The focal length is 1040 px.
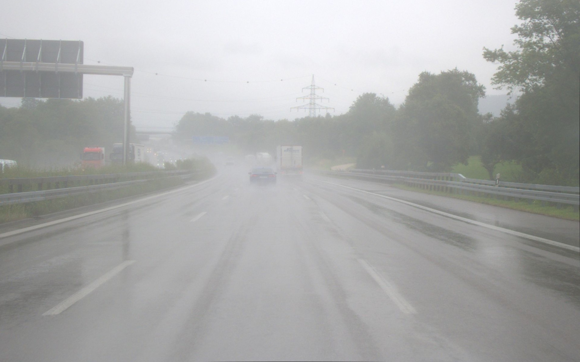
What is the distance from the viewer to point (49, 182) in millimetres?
33920

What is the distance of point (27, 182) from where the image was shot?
31.7 metres

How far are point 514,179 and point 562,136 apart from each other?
34.8 meters

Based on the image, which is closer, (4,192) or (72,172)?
(4,192)

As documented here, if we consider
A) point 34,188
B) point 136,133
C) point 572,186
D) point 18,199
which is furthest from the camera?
point 136,133

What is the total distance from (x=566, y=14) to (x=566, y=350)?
200 feet

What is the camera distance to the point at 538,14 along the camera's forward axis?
69515 mm

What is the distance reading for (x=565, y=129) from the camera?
75467mm

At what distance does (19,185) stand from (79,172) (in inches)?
417

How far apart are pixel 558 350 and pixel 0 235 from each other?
1582 centimetres

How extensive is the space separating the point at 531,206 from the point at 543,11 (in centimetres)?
3547

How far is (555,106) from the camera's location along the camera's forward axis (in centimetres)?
7437

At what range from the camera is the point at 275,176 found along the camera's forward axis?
66996 millimetres

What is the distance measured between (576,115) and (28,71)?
125 feet

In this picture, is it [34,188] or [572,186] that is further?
[572,186]

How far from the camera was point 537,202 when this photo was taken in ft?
125

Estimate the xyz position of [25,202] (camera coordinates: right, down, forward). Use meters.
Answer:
(-7.07, 0.68, 27.91)

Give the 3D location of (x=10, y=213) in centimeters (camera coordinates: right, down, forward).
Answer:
(-698, 91, 2604)

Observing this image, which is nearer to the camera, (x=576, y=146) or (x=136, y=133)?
(x=136, y=133)

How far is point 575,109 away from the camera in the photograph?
74.8 metres

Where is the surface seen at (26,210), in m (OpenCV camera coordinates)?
(-7.09, 0.89, 28.02)

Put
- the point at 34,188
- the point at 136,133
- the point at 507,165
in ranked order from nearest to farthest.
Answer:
the point at 34,188, the point at 507,165, the point at 136,133

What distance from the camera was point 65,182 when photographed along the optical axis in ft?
120
